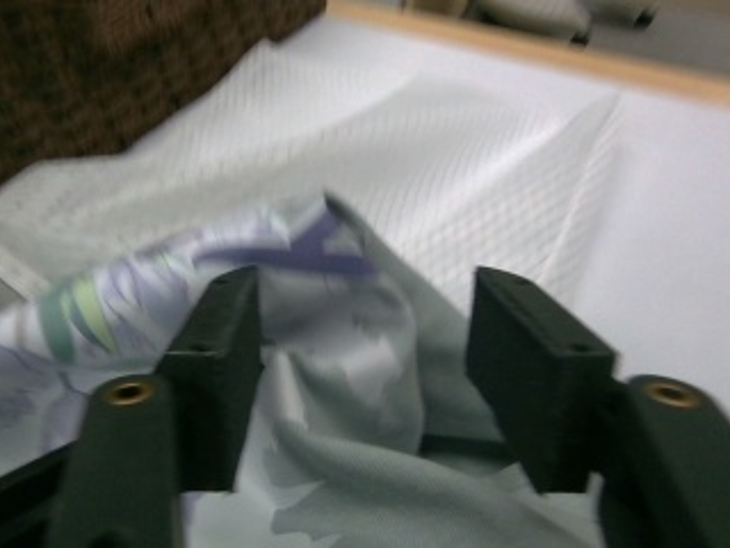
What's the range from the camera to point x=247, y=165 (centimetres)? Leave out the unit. 28.3
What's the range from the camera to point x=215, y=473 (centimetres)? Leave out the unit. 7.2
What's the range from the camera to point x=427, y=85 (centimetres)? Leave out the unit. 34.5
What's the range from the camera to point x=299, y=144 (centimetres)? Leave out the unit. 29.7
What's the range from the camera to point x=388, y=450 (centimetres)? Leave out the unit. 15.7
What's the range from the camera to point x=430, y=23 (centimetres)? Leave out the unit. 41.7
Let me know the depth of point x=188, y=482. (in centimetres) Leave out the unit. 7.1
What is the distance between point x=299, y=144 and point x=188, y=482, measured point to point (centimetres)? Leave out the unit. 25.0
